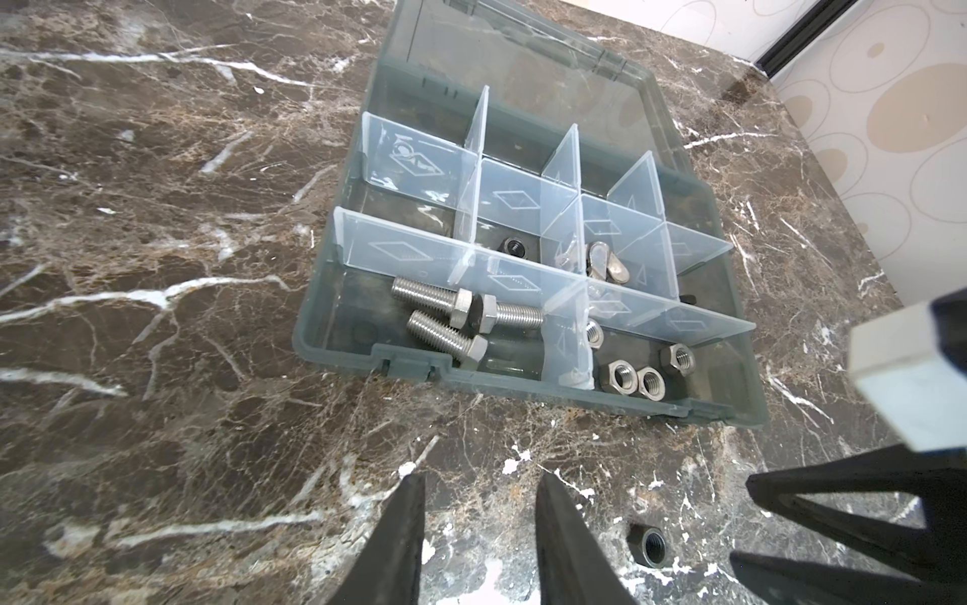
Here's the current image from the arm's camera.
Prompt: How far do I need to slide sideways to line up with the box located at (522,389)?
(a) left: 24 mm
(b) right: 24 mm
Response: b

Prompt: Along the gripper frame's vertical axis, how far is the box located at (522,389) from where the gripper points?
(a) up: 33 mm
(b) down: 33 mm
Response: b

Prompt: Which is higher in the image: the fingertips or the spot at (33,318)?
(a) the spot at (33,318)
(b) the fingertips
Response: a

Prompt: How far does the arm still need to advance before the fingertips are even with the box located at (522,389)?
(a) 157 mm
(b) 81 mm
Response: b

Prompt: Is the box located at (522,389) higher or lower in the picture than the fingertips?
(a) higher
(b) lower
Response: a

